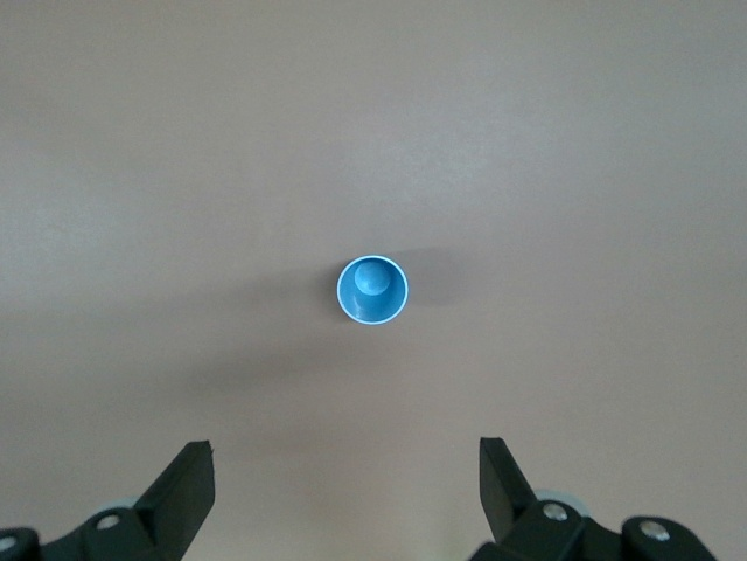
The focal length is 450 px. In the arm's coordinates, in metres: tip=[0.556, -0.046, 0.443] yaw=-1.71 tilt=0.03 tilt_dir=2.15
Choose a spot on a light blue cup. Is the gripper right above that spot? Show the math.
Light blue cup: at (371, 285)
Going straight down, the gripper lands at: (372, 282)
Gap right in the image ≈ -0.001 m
Gap up in the image ≈ -0.004 m
Image right, in the arm's axes = (cos(yaw), sin(yaw)) = (cos(-1.71), sin(-1.71)) = (-0.139, -0.990)
Image up, in the arm's axes = (-sin(yaw), cos(yaw)) = (0.990, -0.139)
Move = gap right · image right + gap up · image up = -0.001 · (-0.139, -0.990) + (-0.004) · (0.990, -0.139) = (-0.004, 0.002) m
Goal = tip + move = (0.556, -0.046) + (-0.004, 0.002) = (0.552, -0.044) m
Distance to move = √((-0.004)² + 0.002²) = 0.004 m
Lined up (within 0.02 m)? 0.004 < 0.02, so yes
